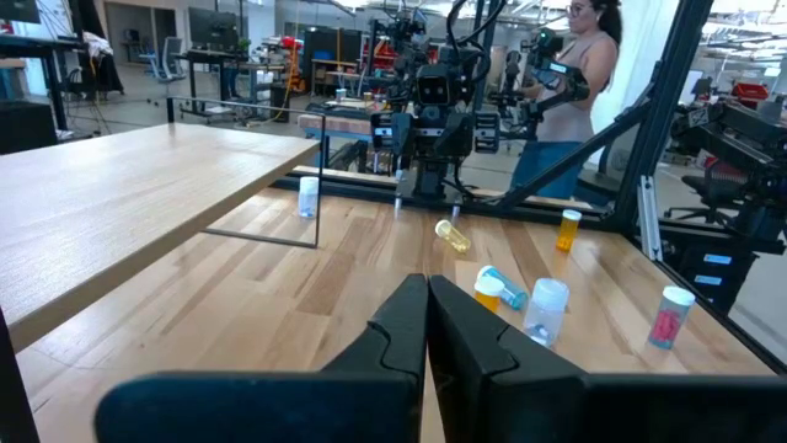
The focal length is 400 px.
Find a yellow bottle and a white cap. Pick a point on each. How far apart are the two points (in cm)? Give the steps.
Yellow bottle: pixel (446, 231), depth ≈ 61.5 cm
White cap: pixel (550, 293), depth ≈ 37.7 cm
Gap in the image plane ≈ 8.7 cm
Depth gap = 61.5 - 37.7 = 23.8 cm
Distance = √(gap in the image plane² + depth gap²) = √(8.7² + 23.8²) = 25.3 cm
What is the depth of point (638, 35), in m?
2.748
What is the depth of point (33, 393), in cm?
28.4
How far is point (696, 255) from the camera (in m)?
0.725
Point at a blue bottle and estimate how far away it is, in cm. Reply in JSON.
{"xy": [514, 295], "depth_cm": 45.7}
